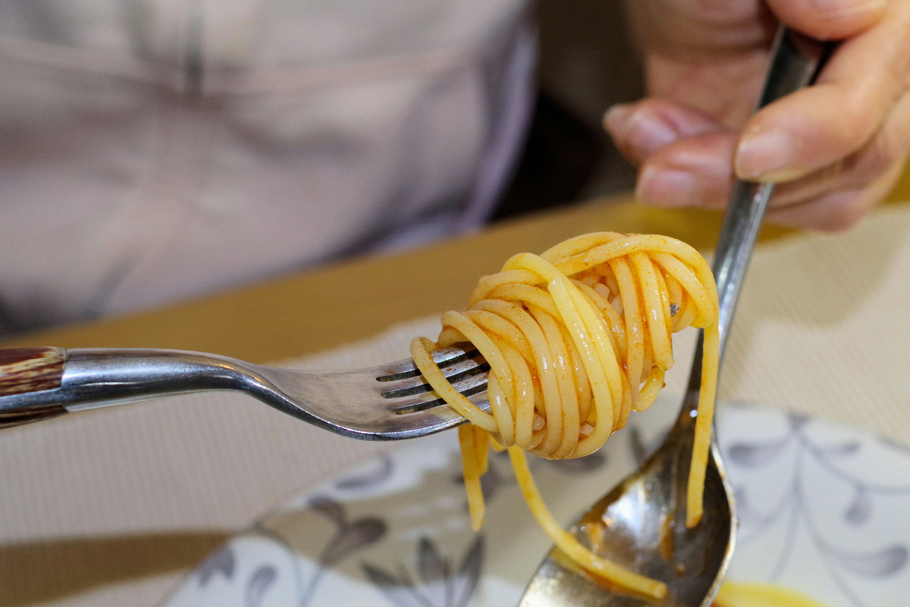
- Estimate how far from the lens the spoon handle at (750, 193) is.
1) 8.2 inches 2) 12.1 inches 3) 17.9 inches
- 2
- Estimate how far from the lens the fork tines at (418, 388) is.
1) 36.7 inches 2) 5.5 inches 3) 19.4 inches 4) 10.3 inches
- 4
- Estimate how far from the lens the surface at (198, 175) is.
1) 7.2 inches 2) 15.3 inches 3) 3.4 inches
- 2
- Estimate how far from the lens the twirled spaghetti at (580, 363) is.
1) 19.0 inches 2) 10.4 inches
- 2
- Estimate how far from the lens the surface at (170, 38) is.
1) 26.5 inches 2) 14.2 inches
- 2
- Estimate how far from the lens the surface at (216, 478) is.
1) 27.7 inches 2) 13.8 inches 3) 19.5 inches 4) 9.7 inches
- 2
